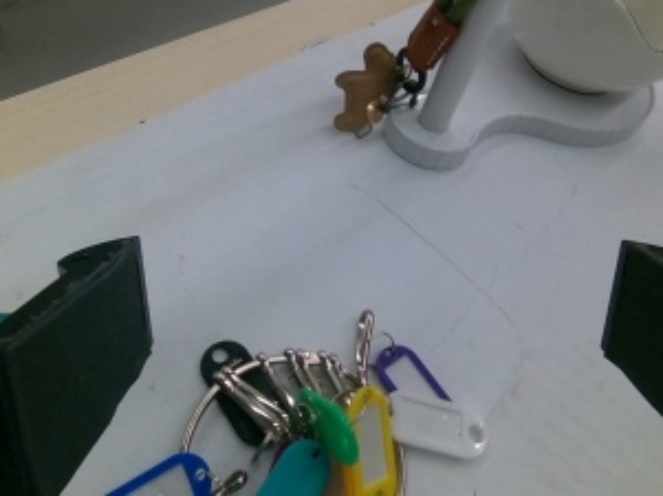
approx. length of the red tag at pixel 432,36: 30 mm.
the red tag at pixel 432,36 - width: 21 mm.
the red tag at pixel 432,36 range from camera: 250 mm.
